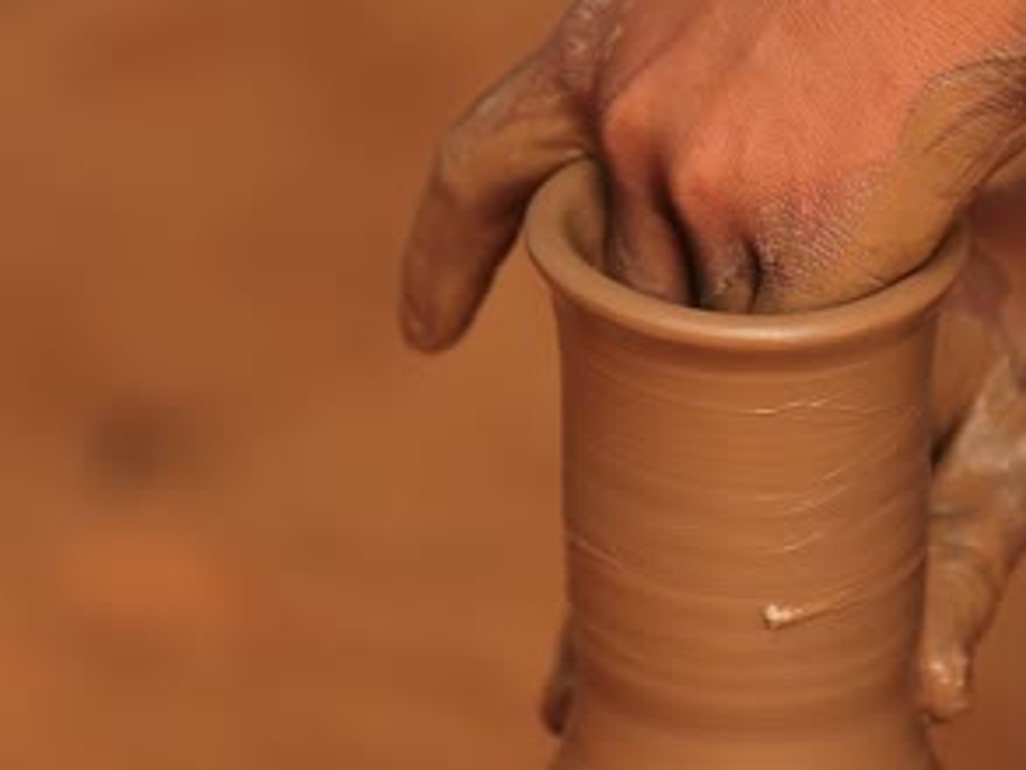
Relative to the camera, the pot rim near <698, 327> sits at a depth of 76.2 cm.
